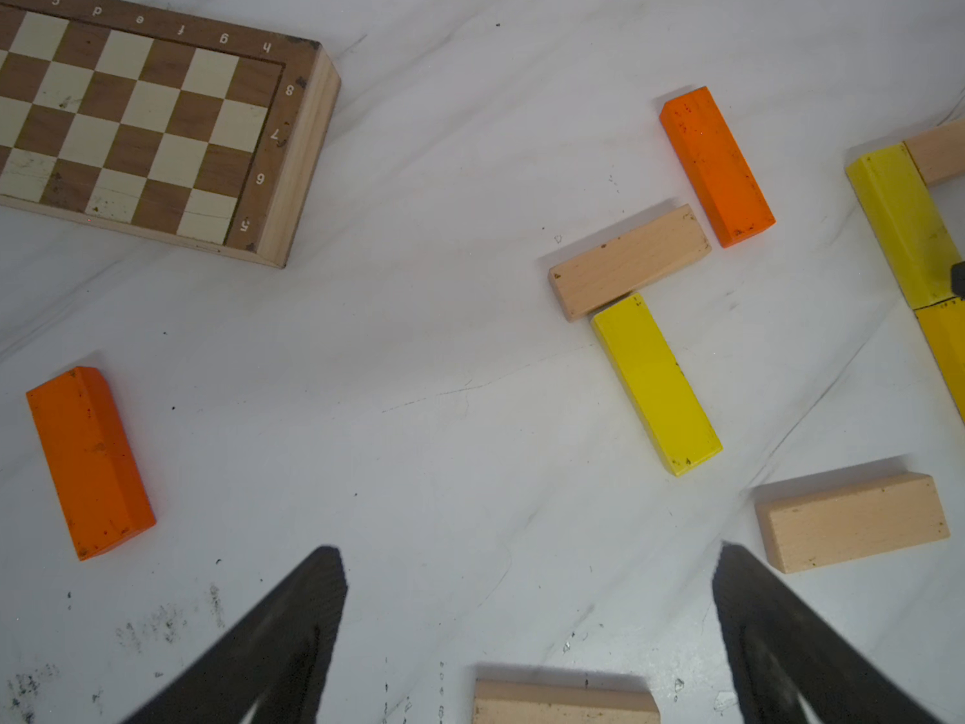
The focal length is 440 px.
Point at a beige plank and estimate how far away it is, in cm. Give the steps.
Location: (882, 516)
Edge pixels: (764, 541), (940, 502)
Size in the image = √((940 − 764)² + (541 − 502)²) = 180 px
Physical size ≈ 9.1 cm
Distance from the camera = focal length × physical size / size in the image = 440 × 9.1 / 180 = 22.2 cm
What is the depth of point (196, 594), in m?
0.224
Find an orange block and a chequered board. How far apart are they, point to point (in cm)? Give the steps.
Orange block: pixel (96, 478), depth ≈ 22.0 cm
Chequered board: pixel (70, 115), depth ≈ 23.7 cm
Offset across the image ≈ 18.3 cm
Depth offset = 23.7 − 22.0 = 1.7 cm
Total distance = √(offset across the image² + depth offset²) = √(18.3² + 1.7²) = 18.4 cm
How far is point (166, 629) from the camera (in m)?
0.221
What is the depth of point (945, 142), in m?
0.255
